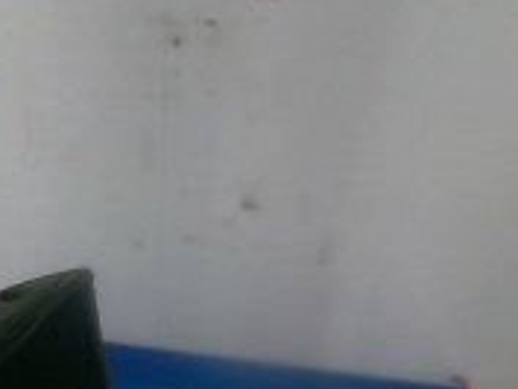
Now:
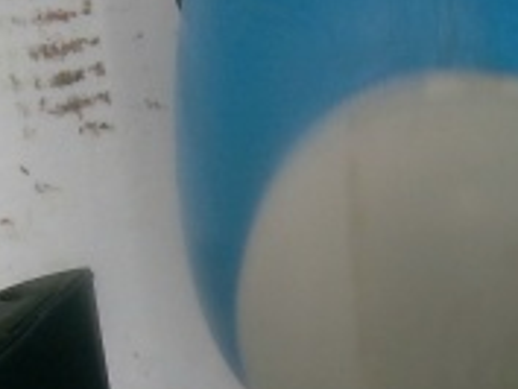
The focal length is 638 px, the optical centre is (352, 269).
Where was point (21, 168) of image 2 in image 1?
out of view
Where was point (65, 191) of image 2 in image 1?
[282, 2]
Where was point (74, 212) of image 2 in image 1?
[285, 27]
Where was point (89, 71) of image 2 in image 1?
out of view
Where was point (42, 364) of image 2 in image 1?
on the gripper
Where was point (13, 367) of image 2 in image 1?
on the gripper
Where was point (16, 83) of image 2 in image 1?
out of view
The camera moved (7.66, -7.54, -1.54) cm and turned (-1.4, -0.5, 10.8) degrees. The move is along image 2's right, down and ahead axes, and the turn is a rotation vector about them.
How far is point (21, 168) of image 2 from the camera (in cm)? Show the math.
Same point in image 1: out of view, so can't triangulate
Depth by eye: about 27.0 cm
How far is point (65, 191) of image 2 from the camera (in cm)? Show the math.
Same point in image 1: (282, 2)
Lens distortion: small
Corrected for the turn = (282, 2) rotated by (1.4, 0.5, -10.8) degrees = (236, 2)
Parallax in y = 2 - 191 = -189 px
Pixels from centre = 2 - 269 = -267 px
Depth = (focal length * move down - pixels from centre * move ahead) / parallax = (638 * (-7.54) - (-267) * (-1.54)) / (-189) = (-4810.52 - 411.18) / (-189) = -5221.7 / (-189) = 27.6 cm
